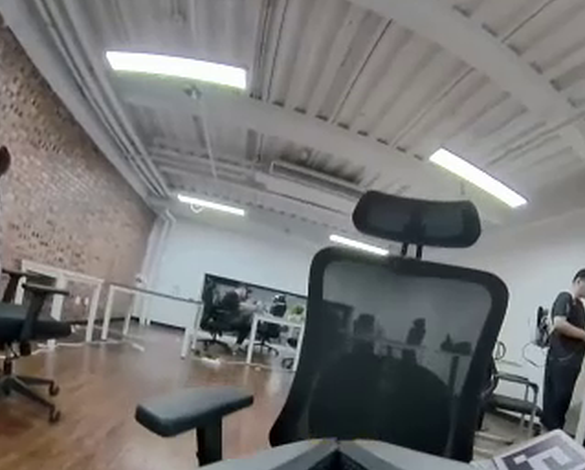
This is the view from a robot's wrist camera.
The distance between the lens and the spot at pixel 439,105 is 2.26 metres.
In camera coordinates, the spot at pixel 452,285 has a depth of 0.61 metres.
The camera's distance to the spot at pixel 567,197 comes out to 2.31 metres.
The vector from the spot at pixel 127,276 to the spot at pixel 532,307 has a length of 5.92 metres.
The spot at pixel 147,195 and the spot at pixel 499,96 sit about 4.86 metres from each other.
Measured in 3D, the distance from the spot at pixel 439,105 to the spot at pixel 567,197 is 1.86 metres.
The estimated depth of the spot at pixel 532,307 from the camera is 2.49 metres.
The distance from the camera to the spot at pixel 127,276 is 4.38 metres.
